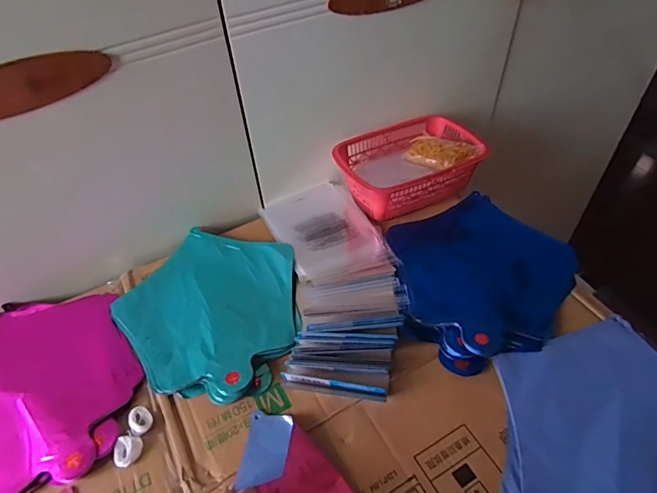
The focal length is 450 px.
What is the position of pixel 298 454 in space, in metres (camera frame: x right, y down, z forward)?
(-0.030, 0.207, 0.442)

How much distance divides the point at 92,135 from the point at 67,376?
32.8cm

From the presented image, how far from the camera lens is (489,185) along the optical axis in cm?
145.2

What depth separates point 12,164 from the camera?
21.84 inches

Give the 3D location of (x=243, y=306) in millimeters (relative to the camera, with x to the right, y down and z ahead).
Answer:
(-110, 78, 576)

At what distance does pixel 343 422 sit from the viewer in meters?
0.475

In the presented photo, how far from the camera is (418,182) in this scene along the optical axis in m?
0.639

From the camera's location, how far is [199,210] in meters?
0.709

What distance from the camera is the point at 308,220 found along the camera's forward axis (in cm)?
67.7

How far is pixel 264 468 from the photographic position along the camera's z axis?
44.0cm

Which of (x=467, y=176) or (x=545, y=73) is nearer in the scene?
(x=467, y=176)

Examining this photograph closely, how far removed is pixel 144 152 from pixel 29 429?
0.392 m

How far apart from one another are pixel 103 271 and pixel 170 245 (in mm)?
102

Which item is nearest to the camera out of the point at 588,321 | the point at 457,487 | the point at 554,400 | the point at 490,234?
the point at 457,487

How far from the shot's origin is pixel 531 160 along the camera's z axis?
1311 mm

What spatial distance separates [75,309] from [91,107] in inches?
11.04

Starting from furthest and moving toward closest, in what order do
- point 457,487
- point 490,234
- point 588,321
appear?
point 490,234
point 588,321
point 457,487

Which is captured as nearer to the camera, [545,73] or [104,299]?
[104,299]

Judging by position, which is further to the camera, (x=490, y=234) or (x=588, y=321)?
(x=490, y=234)

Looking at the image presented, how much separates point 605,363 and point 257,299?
414 mm

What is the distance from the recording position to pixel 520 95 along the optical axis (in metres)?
1.185

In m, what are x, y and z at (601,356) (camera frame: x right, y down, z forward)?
(0.309, 0.124, 0.511)

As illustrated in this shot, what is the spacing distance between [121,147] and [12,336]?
0.293 meters
